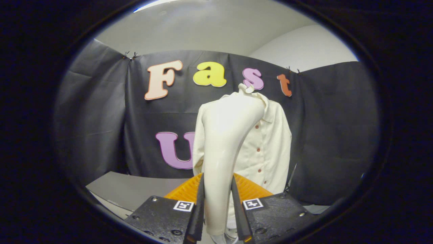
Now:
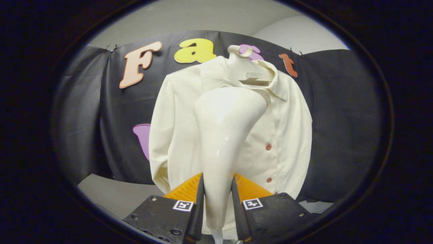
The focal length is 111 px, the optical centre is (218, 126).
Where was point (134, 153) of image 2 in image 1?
[154, 154]
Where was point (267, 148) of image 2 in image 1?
[257, 150]
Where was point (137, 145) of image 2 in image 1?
[157, 149]
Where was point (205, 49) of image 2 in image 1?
[218, 73]
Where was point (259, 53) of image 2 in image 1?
[260, 76]
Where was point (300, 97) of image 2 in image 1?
[283, 118]
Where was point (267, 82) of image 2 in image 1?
[260, 111]
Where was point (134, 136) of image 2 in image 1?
[156, 141]
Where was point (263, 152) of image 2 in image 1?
[255, 152]
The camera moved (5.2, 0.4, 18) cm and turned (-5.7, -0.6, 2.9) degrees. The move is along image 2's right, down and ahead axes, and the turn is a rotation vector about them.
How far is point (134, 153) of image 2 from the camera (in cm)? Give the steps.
Same point in image 1: (154, 154)
Lens distortion: too large to triangulate
Depth ≈ 45.4 cm
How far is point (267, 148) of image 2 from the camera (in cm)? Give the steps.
Same point in image 1: (257, 150)
Lens distortion: too large to triangulate
Depth ≈ 20.8 cm
